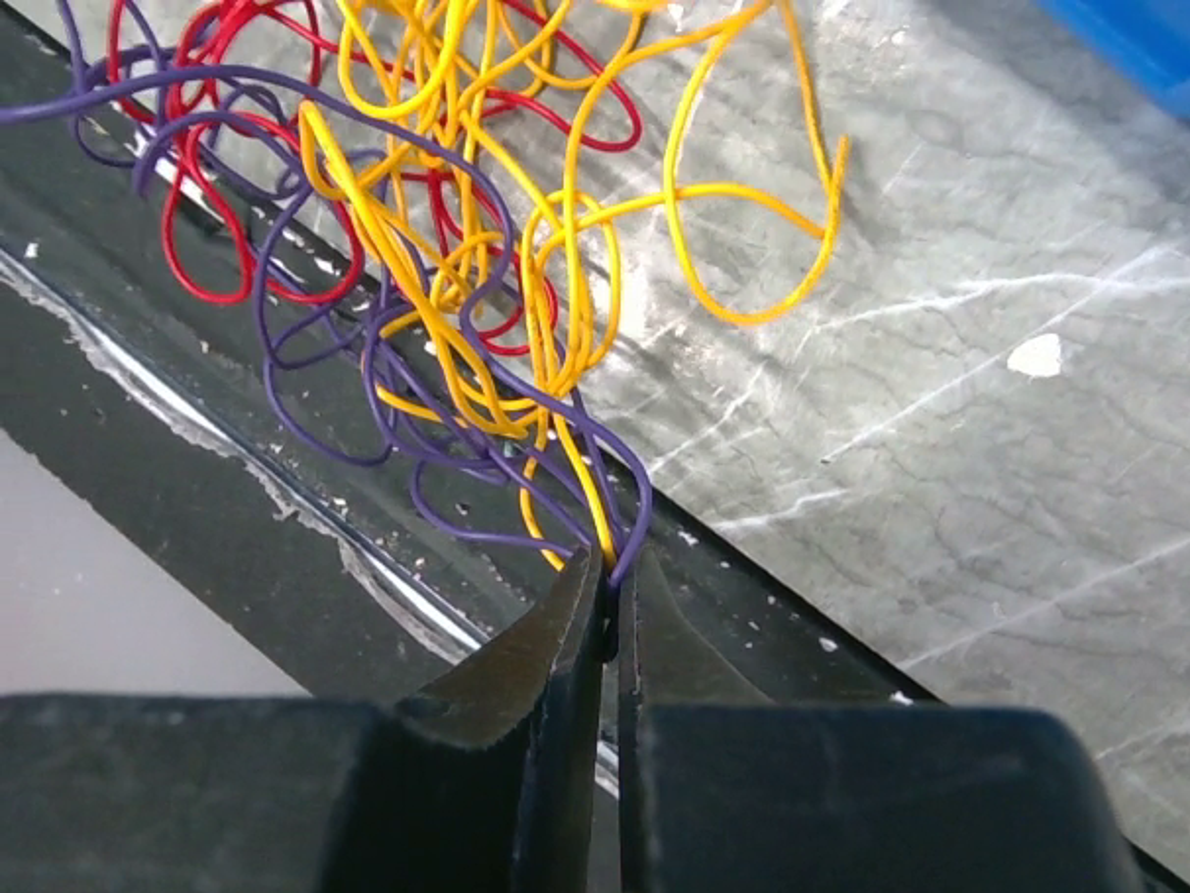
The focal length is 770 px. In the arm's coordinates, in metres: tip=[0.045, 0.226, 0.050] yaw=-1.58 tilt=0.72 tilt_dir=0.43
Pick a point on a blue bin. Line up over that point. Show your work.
Blue bin: pixel (1189, 50)
Going straight down, the gripper lands at: (682, 508)
Offset right in the image ≈ 0.084 m
Offset up in the image ≈ 0.084 m
Image right, in the arm's axes = (cos(yaw), sin(yaw)) = (cos(-1.58), sin(-1.58)) = (-0.009, -1.000)
Image up, in the arm's axes = (-sin(yaw), cos(yaw)) = (1.000, -0.009)
Move = offset right · image right + offset up · image up = 0.084 · (-0.009, -1.000) + 0.084 · (1.000, -0.009) = (0.083, -0.085) m
Target = tip + move = (0.045, 0.226) + (0.083, -0.085) = (0.128, 0.141) m
Length of the move = √(0.083² + (-0.085)²) = 0.119 m
Lined up before the move (within 0.02 m)? 0.119 ≥ 0.02, so no
